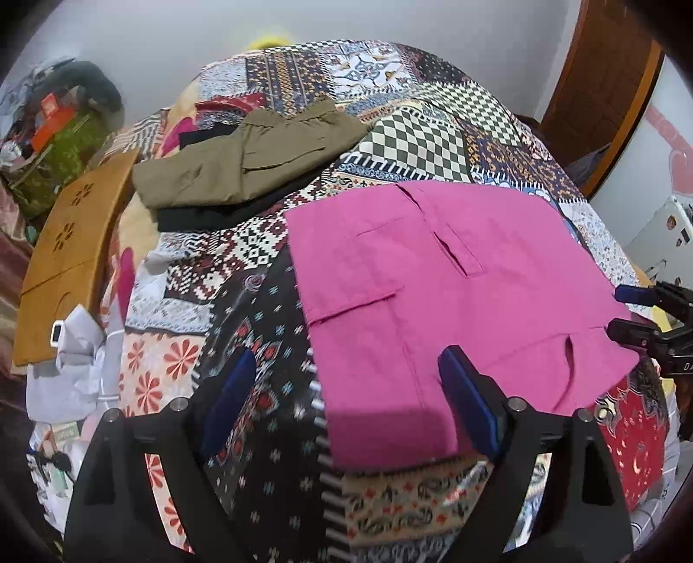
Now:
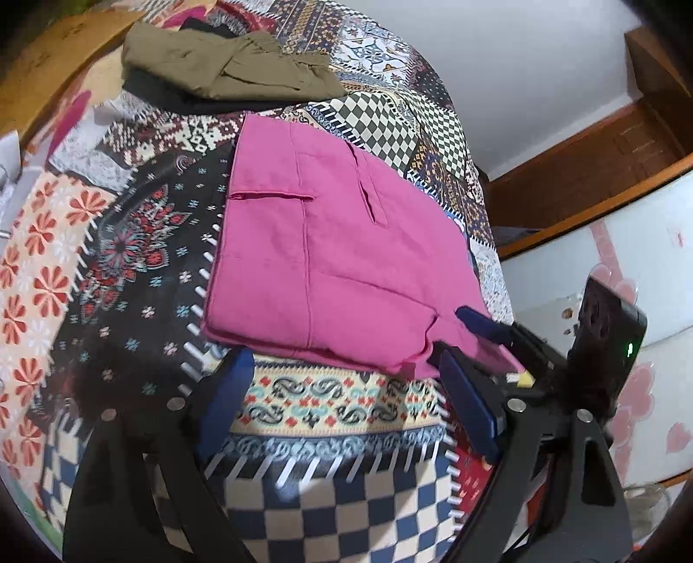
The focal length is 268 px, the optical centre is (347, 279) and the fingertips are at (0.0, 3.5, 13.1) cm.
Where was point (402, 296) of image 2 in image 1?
[525, 348]
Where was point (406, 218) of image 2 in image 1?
[497, 246]
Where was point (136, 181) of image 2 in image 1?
[217, 319]
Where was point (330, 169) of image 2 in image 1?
[397, 238]
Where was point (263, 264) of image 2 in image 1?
[372, 397]
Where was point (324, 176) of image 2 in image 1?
[394, 251]
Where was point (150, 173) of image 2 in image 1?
[227, 307]
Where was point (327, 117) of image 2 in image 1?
[366, 164]
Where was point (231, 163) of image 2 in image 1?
[296, 277]
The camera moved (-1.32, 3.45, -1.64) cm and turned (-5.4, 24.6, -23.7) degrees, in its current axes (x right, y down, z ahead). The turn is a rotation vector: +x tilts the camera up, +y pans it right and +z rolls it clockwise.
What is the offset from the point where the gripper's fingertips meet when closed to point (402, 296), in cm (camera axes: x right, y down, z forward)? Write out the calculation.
Same point in image 1: (525, 348)
Lens distortion: too large to triangulate
Depth by eye: about 16.3 cm
Right of the camera = (x - centre x) * depth / focal length = (402 - 347) * 16.3 / 268 = 3.3 cm
Down from the camera = (y - centre y) * depth / focal length = (296 - 279) * 16.3 / 268 = 1.0 cm
Offset = (right, down, depth) - fingertips = (3.3, 1.0, 16.3) - (0.0, 3.5, 13.1) = (3.3, -2.5, 3.2) cm
Between the fingers? no
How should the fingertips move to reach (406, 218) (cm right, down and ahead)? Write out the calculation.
Same point in image 1: (497, 246)
Lens distortion: too large to triangulate
Depth by eye: about 22.1 cm
Right of the camera: about 5.1 cm
Down from the camera: about -5.2 cm
Offset = (right, down, depth) - fingertips = (5.1, -5.2, 22.1) - (0.0, 3.5, 13.1) = (5.1, -8.7, 9.0) cm
Between the fingers? no
